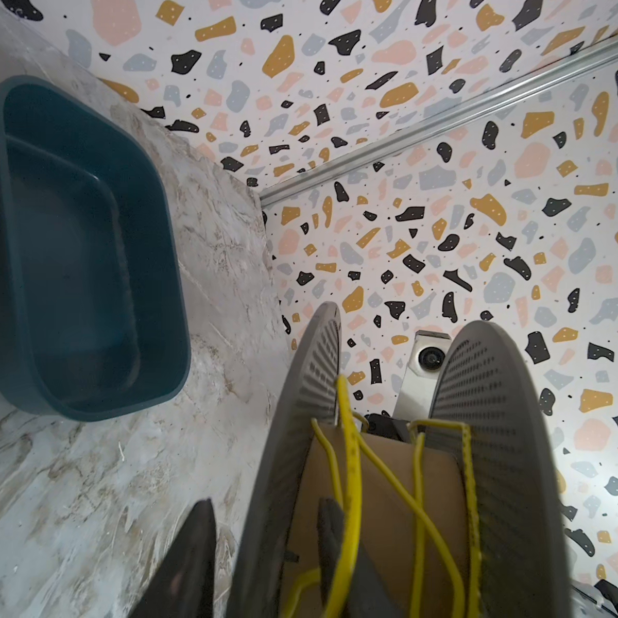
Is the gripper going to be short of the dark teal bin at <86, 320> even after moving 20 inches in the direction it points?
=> No.
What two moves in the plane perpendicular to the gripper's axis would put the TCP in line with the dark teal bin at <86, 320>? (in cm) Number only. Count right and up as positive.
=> [-17.0, -5.5]
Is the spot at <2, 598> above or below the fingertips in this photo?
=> Below.
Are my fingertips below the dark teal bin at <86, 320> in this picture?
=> Yes.
